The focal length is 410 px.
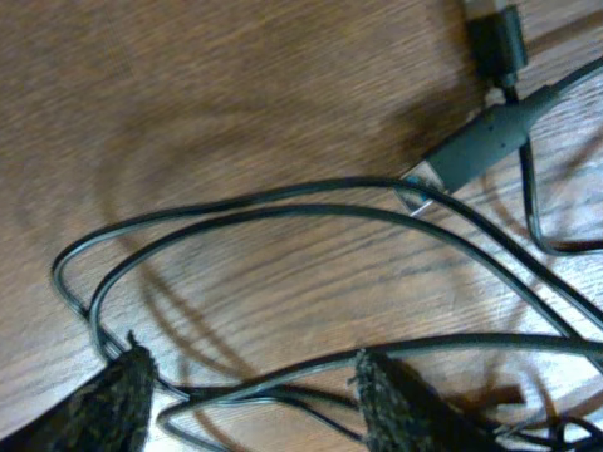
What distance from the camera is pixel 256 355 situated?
166 millimetres

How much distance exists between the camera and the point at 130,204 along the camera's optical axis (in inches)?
5.47

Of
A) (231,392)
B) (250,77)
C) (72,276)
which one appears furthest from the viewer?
(231,392)

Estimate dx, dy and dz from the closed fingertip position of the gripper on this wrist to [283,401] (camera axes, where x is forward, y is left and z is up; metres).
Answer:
(0.079, -0.001, -0.041)

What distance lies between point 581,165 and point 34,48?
0.593 feet

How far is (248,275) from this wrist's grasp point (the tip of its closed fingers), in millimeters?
60

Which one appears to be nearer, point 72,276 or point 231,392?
point 72,276

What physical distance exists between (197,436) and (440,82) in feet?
0.570

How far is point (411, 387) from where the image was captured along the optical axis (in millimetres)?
77

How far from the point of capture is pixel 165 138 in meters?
0.131

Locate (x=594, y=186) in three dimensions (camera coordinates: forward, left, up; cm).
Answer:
(14.7, -9.9, 1.3)

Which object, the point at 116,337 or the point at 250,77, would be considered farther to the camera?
the point at 116,337

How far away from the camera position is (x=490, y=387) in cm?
17.8

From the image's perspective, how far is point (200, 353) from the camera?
164 millimetres

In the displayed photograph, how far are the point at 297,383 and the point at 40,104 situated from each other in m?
0.142

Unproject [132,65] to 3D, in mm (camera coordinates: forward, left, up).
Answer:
(123, 53, 50)

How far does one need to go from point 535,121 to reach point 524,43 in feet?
0.080

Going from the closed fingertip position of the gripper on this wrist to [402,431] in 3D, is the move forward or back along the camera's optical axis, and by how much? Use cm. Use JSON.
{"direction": "back", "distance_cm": 2.0}

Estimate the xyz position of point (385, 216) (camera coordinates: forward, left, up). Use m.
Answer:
(0.144, -0.028, 0.003)

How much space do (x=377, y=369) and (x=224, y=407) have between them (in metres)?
0.112

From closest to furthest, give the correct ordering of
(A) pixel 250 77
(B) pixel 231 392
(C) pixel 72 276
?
(A) pixel 250 77 < (C) pixel 72 276 < (B) pixel 231 392

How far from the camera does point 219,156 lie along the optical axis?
13.5 cm

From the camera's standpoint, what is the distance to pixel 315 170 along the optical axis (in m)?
0.139

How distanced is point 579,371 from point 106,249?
0.642 feet

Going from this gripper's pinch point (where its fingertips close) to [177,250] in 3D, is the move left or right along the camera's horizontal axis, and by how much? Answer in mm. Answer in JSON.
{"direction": "left", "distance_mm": 36}

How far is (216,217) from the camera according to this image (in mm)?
142
